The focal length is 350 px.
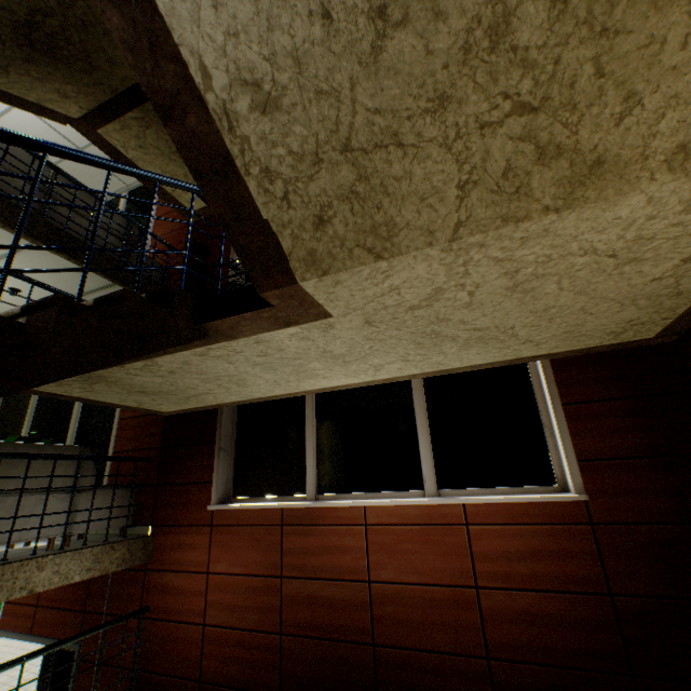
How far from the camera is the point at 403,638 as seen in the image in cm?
315

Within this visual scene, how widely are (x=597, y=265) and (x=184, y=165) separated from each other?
5.53 metres

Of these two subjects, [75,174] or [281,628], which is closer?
[281,628]

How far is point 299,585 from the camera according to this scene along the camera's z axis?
11.9 ft

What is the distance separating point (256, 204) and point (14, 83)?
13.8 feet

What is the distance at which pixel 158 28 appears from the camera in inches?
49.9

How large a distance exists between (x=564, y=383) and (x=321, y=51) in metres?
3.31

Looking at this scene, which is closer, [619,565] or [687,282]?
[687,282]

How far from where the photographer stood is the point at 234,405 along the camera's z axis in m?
4.67

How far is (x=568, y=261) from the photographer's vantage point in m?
1.78

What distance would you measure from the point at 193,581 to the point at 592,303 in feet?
16.2

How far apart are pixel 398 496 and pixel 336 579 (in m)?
1.03

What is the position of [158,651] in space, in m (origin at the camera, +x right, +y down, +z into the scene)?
(-2.17, 3.54, 4.00)

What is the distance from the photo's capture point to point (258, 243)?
5.70ft

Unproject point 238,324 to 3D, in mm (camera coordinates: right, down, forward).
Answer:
(-708, -139, 2277)

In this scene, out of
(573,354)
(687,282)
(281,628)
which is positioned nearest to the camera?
(687,282)

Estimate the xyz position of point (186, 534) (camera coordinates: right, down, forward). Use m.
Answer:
(-2.00, 2.38, 4.34)

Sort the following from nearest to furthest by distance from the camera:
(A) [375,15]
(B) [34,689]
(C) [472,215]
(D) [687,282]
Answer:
1. (A) [375,15]
2. (C) [472,215]
3. (D) [687,282]
4. (B) [34,689]

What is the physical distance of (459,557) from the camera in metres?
3.18

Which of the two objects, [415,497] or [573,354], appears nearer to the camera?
[573,354]

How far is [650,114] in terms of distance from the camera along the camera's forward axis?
1.20 metres

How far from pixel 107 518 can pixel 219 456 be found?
148cm

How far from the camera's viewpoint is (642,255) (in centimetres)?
176
